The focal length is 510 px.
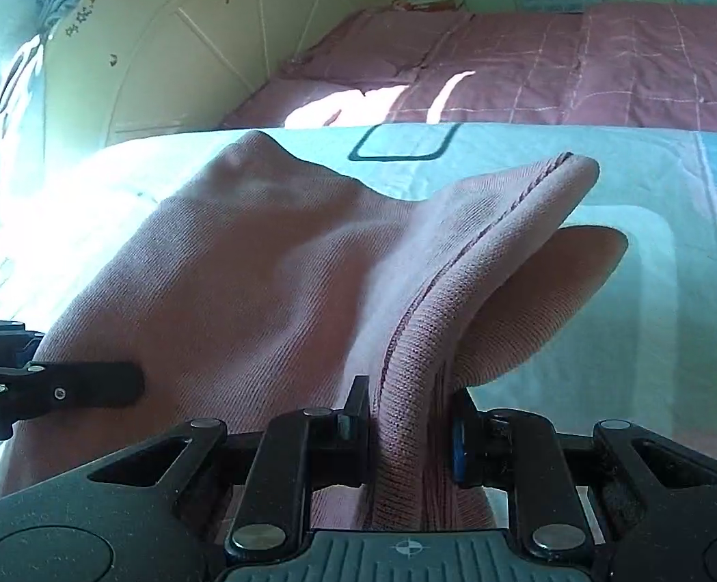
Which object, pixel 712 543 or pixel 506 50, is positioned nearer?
pixel 712 543

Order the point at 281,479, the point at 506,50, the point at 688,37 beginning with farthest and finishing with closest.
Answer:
the point at 506,50 → the point at 688,37 → the point at 281,479

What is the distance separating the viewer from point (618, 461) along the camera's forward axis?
7.2 cm

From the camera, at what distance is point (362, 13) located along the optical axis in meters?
1.789

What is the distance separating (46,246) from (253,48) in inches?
41.06

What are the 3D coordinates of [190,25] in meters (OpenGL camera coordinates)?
(-0.456, 0.681, -1.154)

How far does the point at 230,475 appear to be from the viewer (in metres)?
0.081

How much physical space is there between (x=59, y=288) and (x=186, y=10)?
0.968 m

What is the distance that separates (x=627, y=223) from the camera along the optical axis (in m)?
0.335

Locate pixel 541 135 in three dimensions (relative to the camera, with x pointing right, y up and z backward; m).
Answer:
(0.173, 0.149, -0.449)

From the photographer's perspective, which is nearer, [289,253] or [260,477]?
[260,477]

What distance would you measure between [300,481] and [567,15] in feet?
5.978

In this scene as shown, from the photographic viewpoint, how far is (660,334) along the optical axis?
0.869 ft

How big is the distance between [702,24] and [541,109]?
0.736m

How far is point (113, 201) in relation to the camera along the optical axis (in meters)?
0.603

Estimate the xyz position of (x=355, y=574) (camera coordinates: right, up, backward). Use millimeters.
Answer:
(-1, -33, -52)

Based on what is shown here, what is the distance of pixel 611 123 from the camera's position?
0.812 m

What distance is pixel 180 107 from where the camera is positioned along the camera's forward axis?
1.189m

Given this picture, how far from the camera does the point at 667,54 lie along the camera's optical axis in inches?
38.94

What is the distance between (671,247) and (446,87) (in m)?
1.044

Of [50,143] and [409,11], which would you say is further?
[409,11]

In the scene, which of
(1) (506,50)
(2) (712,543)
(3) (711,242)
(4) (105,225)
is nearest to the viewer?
(2) (712,543)

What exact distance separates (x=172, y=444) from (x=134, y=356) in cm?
11.6
